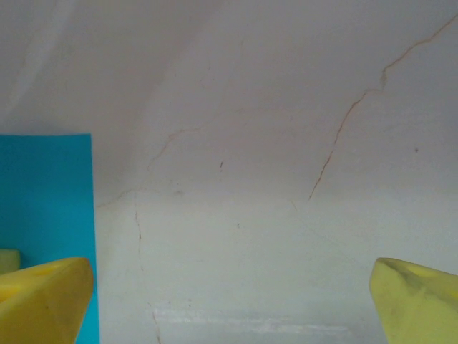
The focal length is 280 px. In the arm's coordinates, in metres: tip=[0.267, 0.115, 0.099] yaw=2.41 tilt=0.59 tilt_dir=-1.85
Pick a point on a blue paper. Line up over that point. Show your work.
Blue paper: at (46, 193)
Spot straight below the gripper: (269, 233)
Gap right in the image ≈ -0.185 m
Gap up in the image ≈ 0.022 m
Image right, in the arm's axes = (cos(yaw), sin(yaw)) = (cos(2.41), sin(2.41)) = (-0.744, 0.668)
Image up, in the arm's axes = (-sin(yaw), cos(yaw)) = (-0.668, -0.744)
Move = gap right · image right + gap up · image up = -0.185 · (-0.744, 0.668) + 0.022 · (-0.668, -0.744) = (0.123, -0.140) m
Target = tip + move = (0.267, 0.115) + (0.123, -0.140) = (0.390, -0.025) m
Length of the move = √(0.123² + (-0.140)²) = 0.186 m
Lined up to begin with (within 0.02 m)? 0.186 ≥ 0.02, so no
